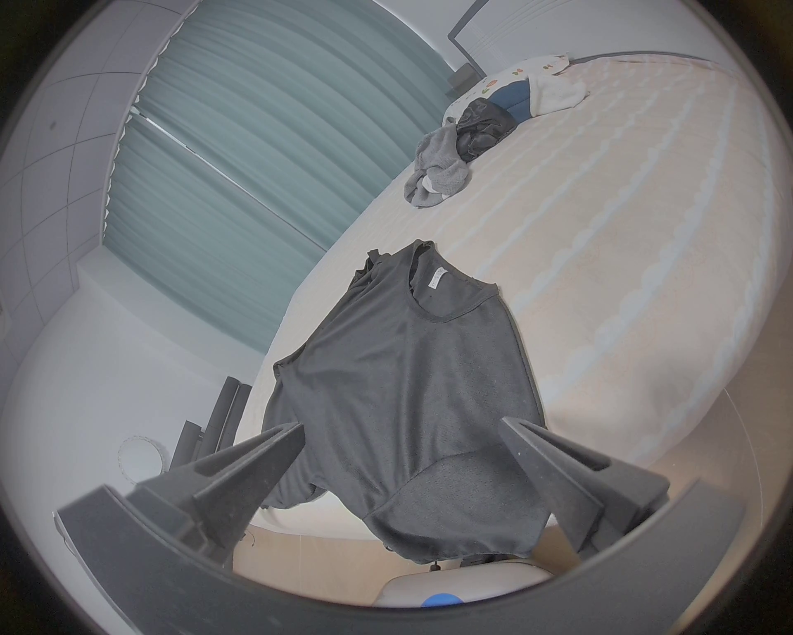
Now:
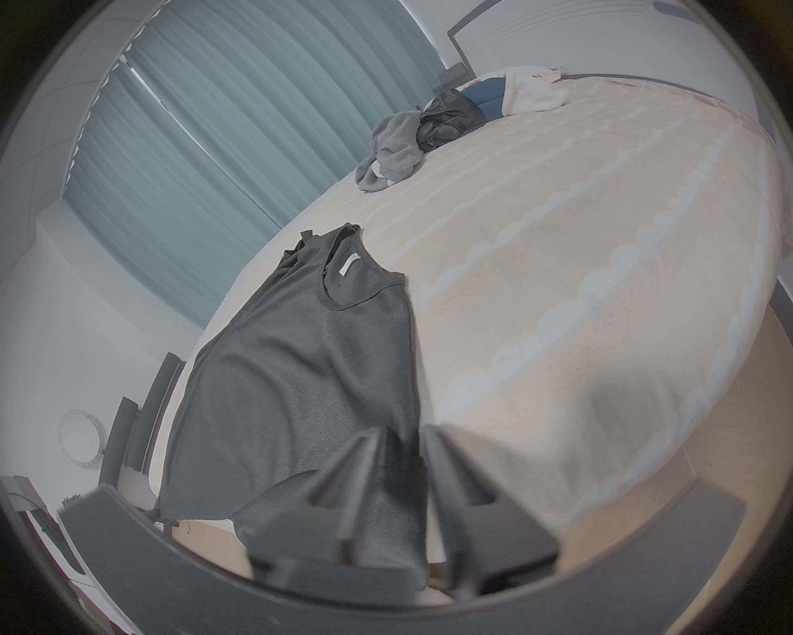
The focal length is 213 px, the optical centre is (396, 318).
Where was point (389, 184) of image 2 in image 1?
[444, 198]
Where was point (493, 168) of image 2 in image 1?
[547, 178]
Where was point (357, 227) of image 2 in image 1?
[431, 243]
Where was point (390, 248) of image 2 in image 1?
[476, 260]
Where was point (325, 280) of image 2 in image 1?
[414, 295]
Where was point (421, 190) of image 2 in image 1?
[483, 203]
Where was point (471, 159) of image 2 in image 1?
[520, 168]
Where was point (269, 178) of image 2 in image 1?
[306, 205]
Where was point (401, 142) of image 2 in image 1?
[448, 157]
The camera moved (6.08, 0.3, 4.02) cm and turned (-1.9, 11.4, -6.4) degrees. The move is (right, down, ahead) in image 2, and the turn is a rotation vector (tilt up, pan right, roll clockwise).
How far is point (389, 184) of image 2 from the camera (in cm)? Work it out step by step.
Same point in image 1: (444, 198)
Lens distortion: too large to triangulate
Depth ≈ 37.5 cm
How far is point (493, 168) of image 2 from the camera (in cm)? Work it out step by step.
Same point in image 1: (547, 178)
Lens distortion: too large to triangulate
Depth ≈ 20.7 cm
